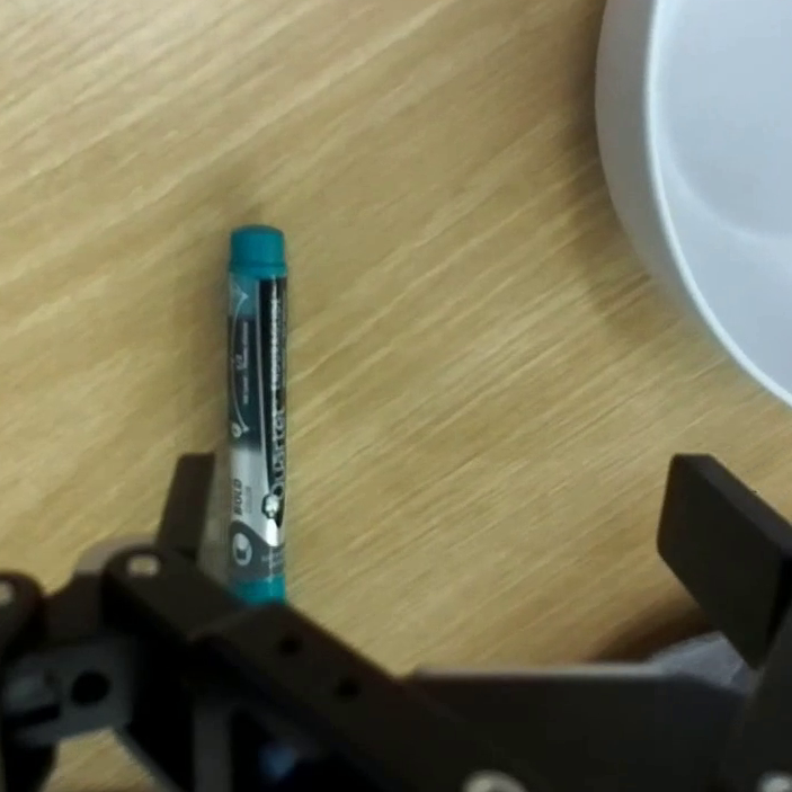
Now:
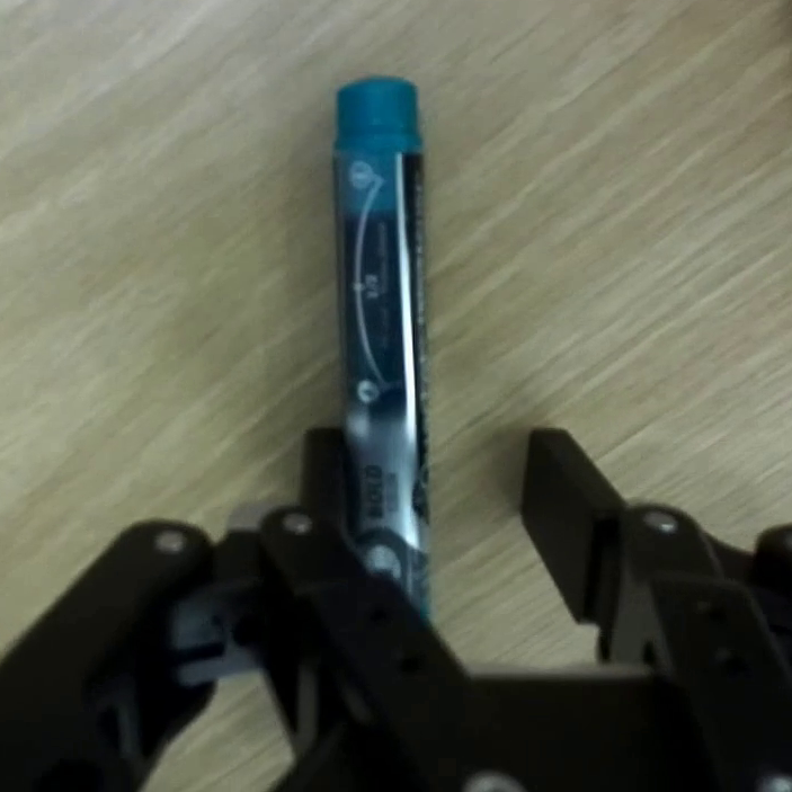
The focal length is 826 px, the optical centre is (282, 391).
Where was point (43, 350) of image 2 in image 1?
[60, 397]
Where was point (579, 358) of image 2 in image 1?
[431, 410]
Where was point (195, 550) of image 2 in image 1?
on the gripper
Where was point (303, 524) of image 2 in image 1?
on the gripper
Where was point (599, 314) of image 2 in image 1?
[445, 381]
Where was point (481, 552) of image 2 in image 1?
[365, 539]
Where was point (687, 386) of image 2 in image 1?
[503, 430]
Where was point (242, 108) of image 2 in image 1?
[207, 239]
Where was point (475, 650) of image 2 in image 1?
[356, 612]
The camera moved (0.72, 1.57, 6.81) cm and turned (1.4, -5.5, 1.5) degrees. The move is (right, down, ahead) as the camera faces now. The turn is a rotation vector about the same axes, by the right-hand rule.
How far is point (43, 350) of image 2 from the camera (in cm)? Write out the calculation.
In image 1: (60, 397)
Lens distortion: small
Without the rotation = (60, 397) rotated by (-1.4, 5.5, -1.5) degrees = (144, 422)
Parallax in x = 144 − 43 = 101 px
Pixels from centre = 144 − 282 = -138 px
Depth = (focal length × move right − pixels from centre × move ahead) / parallax = (826 × 0.72 − (-138) × 6.81) / 101 = (594.72 − (-939.78)) / 101 = 1534.5 / 101 = 15.2 cm
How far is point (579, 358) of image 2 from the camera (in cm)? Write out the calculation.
In image 1: (431, 410)
Lens distortion: small
Without the rotation = (431, 410) rotated by (-1.4, 5.5, -1.5) degrees = (515, 426)
Parallax in y = 426 − 358 = 68 px
Pixels from centre = 426 − 391 = 35 px
Depth = (focal length × move down − pixels from centre × move ahead) / parallax = (826 × 1.57 − 35 × 6.81) / 68 = (1296.82 − 238.35) / 68 = 1058.47 / 68 = 15.6 cm
